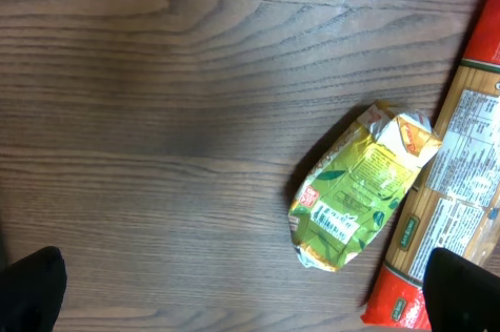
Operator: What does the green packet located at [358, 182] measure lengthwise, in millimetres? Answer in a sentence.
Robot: End to end, the green packet located at [358, 182] spans about 140 mm.
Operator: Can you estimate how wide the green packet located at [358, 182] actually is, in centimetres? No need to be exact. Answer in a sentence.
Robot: The width of the green packet located at [358, 182] is 6 cm.
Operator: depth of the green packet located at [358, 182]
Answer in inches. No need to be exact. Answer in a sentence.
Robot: The distance between the lens and the green packet located at [358, 182] is 10 in.
